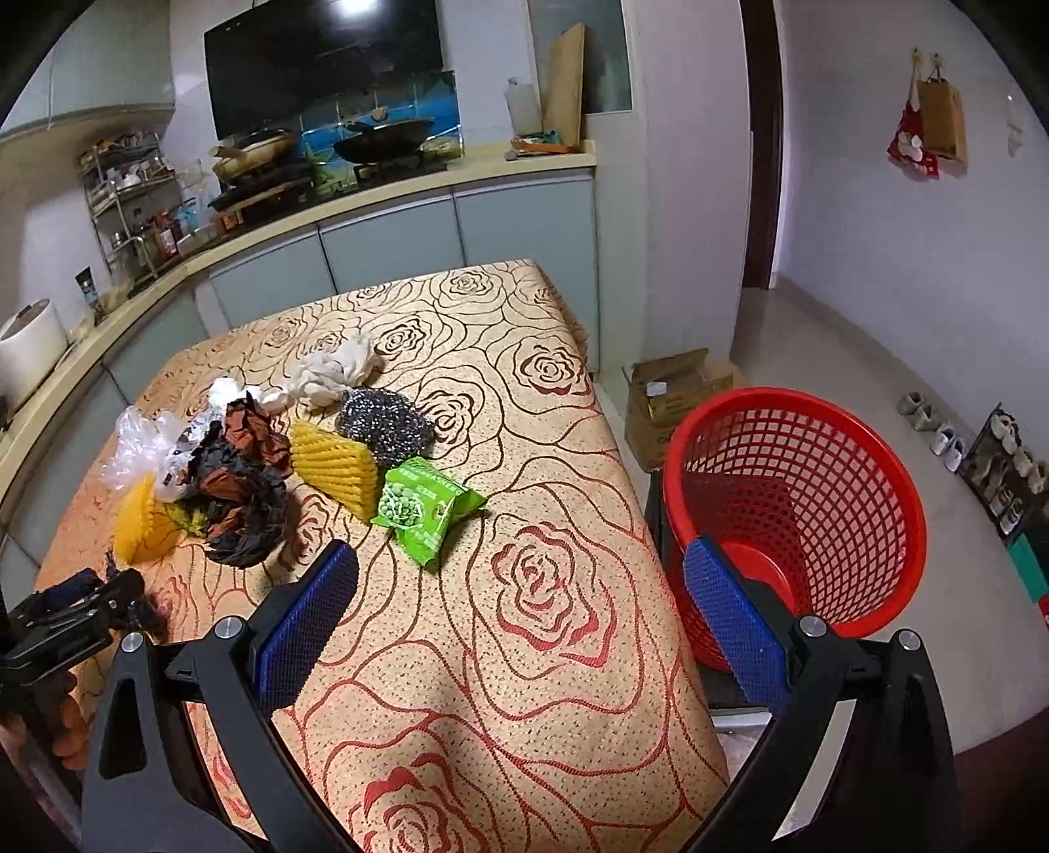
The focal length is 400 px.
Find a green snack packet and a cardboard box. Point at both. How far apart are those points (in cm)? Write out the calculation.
Green snack packet: pixel (425, 510), depth ≈ 20.4 cm
Cardboard box: pixel (676, 393), depth ≈ 95.8 cm
Offset in the image plane ≈ 45.9 cm
Depth offset = 95.8 - 20.4 = 75.4 cm
Total distance = √(offset in the image plane² + depth offset²) = √(45.9² + 75.4²) = 88.3 cm
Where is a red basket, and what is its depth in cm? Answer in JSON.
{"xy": [792, 499], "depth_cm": 31.3}
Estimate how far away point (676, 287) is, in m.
0.908
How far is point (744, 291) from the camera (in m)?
1.920
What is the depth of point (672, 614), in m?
0.167
